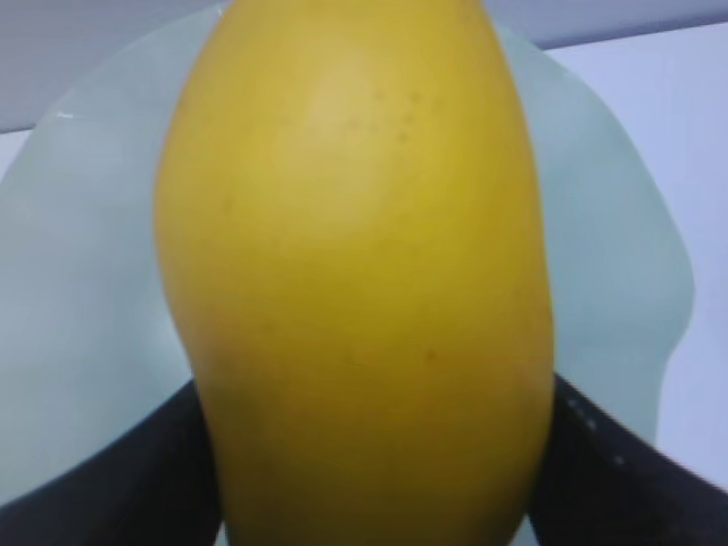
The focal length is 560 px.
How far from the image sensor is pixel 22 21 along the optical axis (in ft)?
0.674

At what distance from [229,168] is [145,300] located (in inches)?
5.48

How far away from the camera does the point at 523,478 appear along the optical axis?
0.093 metres

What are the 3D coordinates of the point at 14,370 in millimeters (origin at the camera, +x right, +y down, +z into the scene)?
(-110, 37, 177)

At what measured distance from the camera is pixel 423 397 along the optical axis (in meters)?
0.077

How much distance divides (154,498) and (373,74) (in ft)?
0.210

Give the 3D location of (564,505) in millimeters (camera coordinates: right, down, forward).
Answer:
(33, 41, 93)

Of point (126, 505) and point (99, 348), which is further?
point (99, 348)

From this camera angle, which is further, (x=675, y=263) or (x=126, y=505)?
(x=675, y=263)

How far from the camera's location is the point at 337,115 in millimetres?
73

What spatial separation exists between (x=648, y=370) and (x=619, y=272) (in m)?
0.037

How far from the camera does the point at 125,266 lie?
7.71 inches

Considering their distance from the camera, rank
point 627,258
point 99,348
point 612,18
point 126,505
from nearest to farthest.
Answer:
point 126,505
point 99,348
point 627,258
point 612,18

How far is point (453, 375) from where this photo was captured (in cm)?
7.8

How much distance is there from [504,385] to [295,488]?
0.114 ft

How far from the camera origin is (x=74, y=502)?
6.9cm

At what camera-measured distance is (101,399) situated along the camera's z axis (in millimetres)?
184
